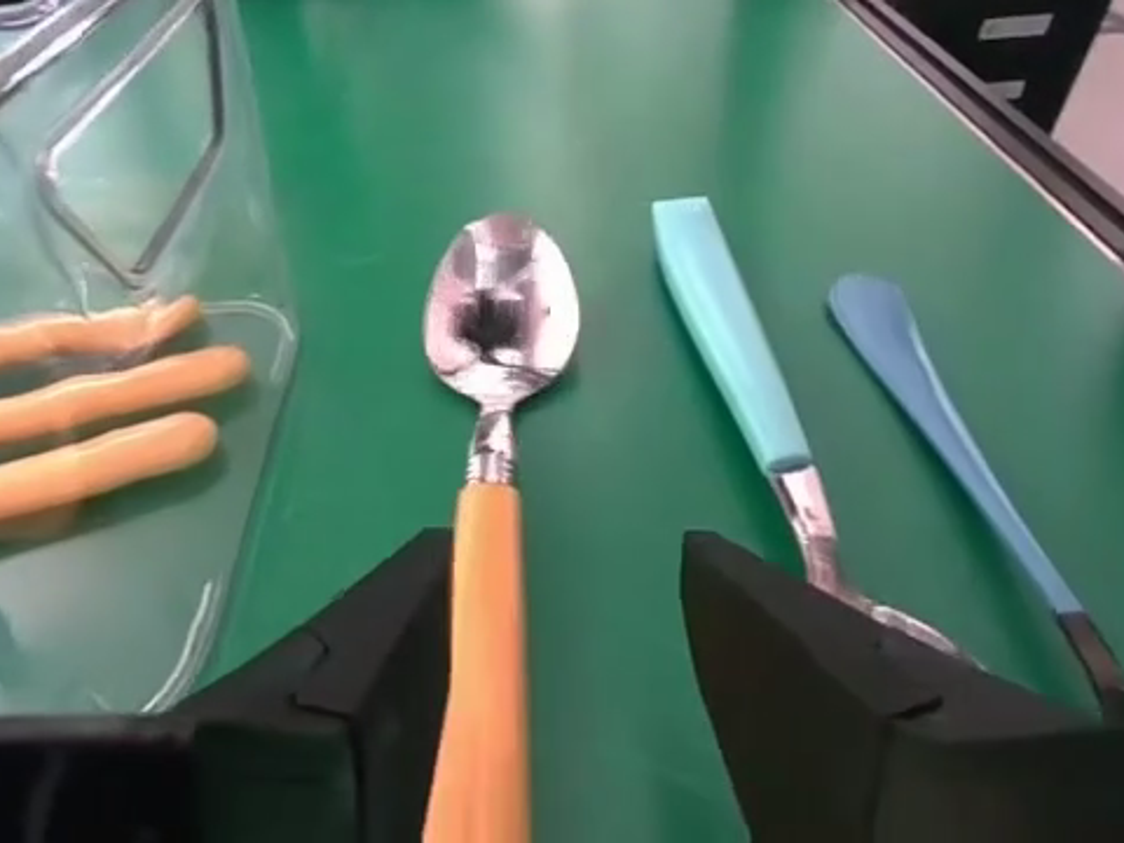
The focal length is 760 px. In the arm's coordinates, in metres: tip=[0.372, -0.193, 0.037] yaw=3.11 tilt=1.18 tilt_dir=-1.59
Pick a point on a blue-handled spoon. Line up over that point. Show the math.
Blue-handled spoon: at (951, 434)
Spot straight below the gripper: (565, 698)
Error right in the picture ≈ 0.088 m
Error up in the picture ≈ 0.055 m
Picture right, in the arm's axes = (cos(yaw), sin(yaw)) = (cos(3.11), sin(3.11)) = (-1.000, 0.032)
Picture up, in the arm's axes = (-sin(yaw), cos(yaw)) = (-0.032, -1.000)
Move = error right × picture right + error up × picture up = 0.088 × (-1.000, 0.032) + 0.055 × (-0.032, -1.000) = (-0.090, -0.052) m
Goal = tip + move = (0.372, -0.193) + (-0.090, -0.052) = (0.282, -0.245) m
Distance to move = √((-0.090)² + (-0.052)²) = 0.104 m
Lined up before moving (within 0.02 m)? 0.104 ≥ 0.02, so no
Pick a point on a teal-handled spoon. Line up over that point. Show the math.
Teal-handled spoon: at (752, 378)
Spot straight below the gripper: (565, 698)
Error right in the picture ≈ 0.047 m
Error up in the picture ≈ 0.069 m
Picture right, in the arm's axes = (cos(yaw), sin(yaw)) = (cos(3.11), sin(3.11)) = (-1.000, 0.032)
Picture up, in the arm's axes = (-sin(yaw), cos(yaw)) = (-0.032, -1.000)
Move = error right × picture right + error up × picture up = 0.047 × (-1.000, 0.032) + 0.069 × (-0.032, -1.000) = (-0.049, -0.067) m
Goal = tip + move = (0.372, -0.193) + (-0.049, -0.067) = (0.323, -0.260) m
Distance to move = √((-0.049)² + (-0.067)²) = 0.083 m
Lined up before moving (within 0.02 m)? 0.083 ≥ 0.02, so no
